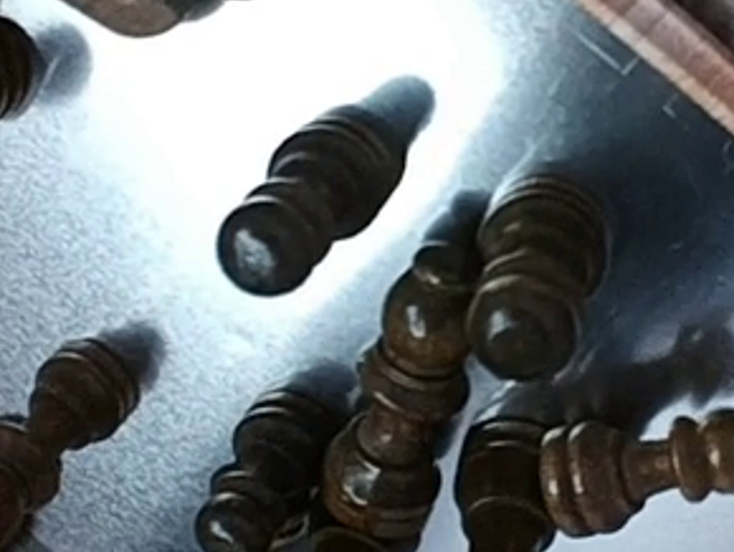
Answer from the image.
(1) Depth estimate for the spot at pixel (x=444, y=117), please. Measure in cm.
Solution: 10.4 centimetres
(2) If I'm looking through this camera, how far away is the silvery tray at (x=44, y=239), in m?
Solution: 0.134 metres
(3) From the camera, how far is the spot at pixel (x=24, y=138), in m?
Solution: 0.126 metres
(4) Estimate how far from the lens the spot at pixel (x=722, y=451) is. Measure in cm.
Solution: 9.7 centimetres
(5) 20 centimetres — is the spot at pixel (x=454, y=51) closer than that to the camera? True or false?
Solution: True
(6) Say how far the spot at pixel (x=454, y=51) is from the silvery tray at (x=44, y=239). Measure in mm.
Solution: 74 millimetres
